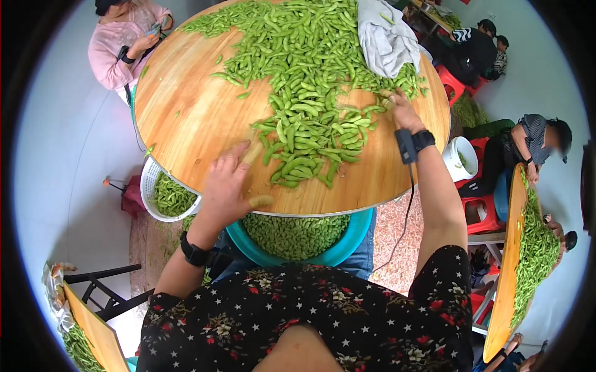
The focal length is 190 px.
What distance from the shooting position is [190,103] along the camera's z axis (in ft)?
1.217

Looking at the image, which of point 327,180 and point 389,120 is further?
point 389,120

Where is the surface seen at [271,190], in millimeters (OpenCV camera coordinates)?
(-64, 5, 353)

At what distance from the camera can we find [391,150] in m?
0.413

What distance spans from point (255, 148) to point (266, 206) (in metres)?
0.106

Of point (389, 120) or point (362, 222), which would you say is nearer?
point (389, 120)

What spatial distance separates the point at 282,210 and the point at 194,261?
0.623 feet

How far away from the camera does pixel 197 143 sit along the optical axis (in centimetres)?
35.2

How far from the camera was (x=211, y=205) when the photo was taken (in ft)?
0.951

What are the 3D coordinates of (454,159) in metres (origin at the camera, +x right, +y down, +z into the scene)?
(0.992, -0.191, 0.964)

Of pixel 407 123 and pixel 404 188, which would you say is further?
pixel 404 188

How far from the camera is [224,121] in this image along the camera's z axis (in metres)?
0.370

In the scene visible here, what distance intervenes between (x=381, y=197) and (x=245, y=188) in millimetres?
279

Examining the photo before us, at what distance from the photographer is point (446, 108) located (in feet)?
1.664

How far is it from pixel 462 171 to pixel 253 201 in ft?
4.314

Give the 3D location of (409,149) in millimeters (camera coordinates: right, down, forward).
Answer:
(204, -76, 327)

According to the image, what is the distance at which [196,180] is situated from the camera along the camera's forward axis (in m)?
0.337

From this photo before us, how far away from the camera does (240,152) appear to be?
1.024 feet

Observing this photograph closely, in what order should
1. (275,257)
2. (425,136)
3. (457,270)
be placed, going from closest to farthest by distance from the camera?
(457,270), (425,136), (275,257)

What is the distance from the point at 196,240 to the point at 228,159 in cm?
15.2

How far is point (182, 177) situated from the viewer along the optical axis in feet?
1.087

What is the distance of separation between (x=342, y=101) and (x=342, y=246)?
0.390 meters

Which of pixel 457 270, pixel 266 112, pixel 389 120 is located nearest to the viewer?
pixel 457 270
